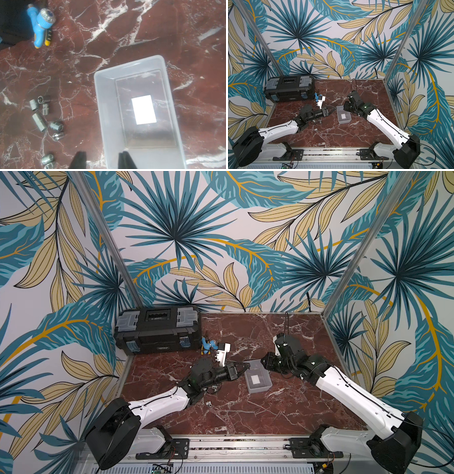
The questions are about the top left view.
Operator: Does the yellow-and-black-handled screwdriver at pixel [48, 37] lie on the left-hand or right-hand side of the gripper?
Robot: left
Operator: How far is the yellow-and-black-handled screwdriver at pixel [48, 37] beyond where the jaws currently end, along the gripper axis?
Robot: roughly 0.321 metres
